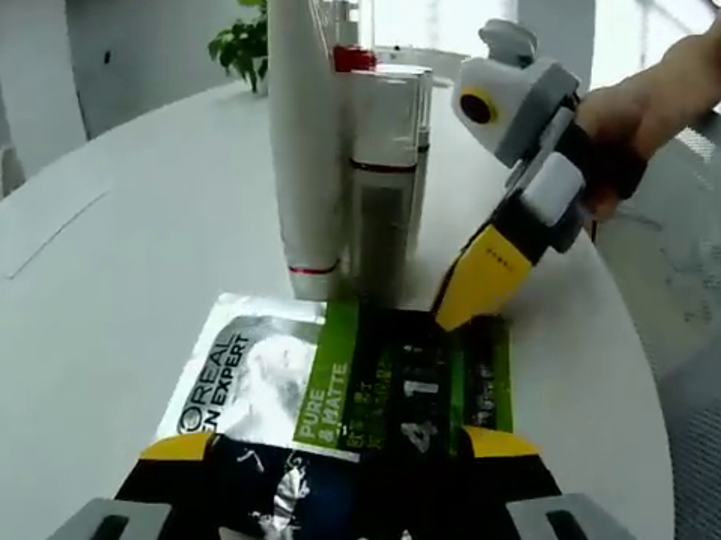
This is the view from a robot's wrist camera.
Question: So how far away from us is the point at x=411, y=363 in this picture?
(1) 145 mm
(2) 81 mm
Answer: (1)

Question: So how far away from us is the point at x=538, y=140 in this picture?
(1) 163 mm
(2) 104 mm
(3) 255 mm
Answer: (1)

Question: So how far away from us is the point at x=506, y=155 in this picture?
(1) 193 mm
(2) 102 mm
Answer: (1)

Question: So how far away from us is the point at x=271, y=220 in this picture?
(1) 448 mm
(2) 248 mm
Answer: (2)

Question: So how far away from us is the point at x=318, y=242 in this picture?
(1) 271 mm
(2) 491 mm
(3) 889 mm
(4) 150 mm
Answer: (4)

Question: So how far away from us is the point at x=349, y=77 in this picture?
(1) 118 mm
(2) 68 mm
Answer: (1)

